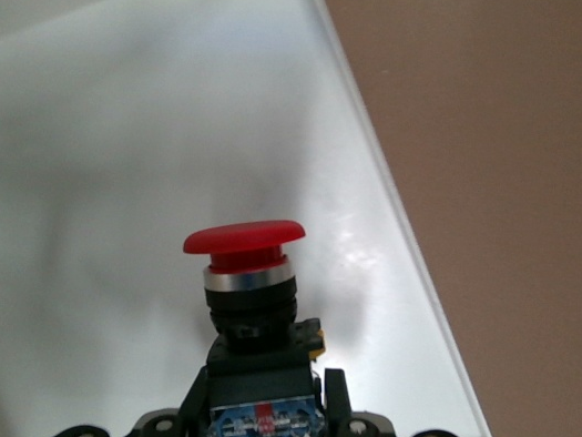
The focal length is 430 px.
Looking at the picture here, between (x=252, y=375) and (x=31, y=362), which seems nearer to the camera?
(x=252, y=375)

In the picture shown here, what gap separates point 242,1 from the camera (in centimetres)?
19.6

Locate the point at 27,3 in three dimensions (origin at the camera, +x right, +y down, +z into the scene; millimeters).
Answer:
(-116, -94, 195)

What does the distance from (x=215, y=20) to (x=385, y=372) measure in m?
0.18

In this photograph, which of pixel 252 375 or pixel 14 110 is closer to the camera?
pixel 252 375

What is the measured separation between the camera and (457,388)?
7.69 inches

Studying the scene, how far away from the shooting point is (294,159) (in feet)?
0.64

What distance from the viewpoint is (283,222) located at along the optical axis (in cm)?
15.1

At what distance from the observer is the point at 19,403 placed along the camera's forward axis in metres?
0.19

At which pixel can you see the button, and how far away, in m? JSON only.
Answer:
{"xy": [245, 303], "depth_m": 0.130}

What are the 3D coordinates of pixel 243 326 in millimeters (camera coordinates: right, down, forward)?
(-15, 33, 132)

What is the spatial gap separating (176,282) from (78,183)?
0.06m

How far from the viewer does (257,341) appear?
0.440 ft

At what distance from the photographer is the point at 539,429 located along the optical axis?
0.34 m

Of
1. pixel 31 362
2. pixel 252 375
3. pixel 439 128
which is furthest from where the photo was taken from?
pixel 439 128

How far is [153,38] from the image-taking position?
19.5 centimetres

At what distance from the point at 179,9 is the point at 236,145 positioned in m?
0.07

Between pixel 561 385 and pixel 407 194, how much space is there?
0.662 feet
